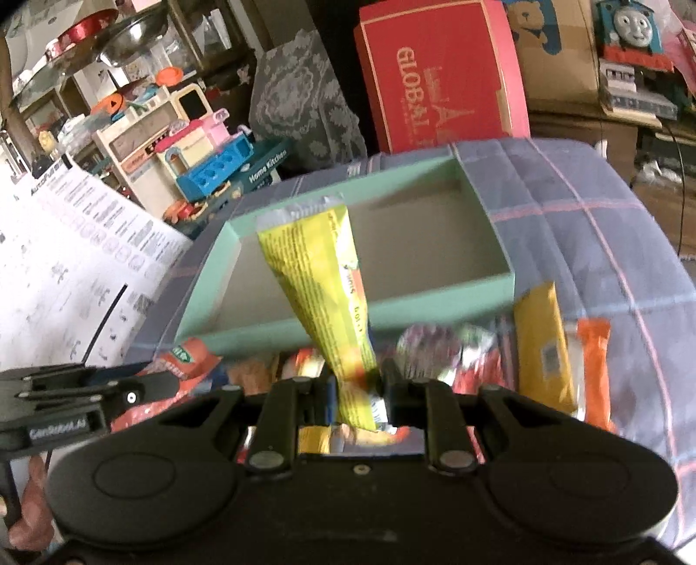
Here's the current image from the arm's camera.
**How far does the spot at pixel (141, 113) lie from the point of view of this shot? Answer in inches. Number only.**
28.7

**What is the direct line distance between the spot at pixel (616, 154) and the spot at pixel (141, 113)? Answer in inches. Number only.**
52.4

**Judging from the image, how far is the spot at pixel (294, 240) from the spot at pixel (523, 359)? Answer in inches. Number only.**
9.0

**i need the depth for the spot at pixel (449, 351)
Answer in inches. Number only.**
9.5

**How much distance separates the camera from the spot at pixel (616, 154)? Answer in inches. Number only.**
21.3

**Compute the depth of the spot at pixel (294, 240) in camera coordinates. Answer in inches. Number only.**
4.1

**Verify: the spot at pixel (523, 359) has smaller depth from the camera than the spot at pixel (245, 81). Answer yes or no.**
Yes.

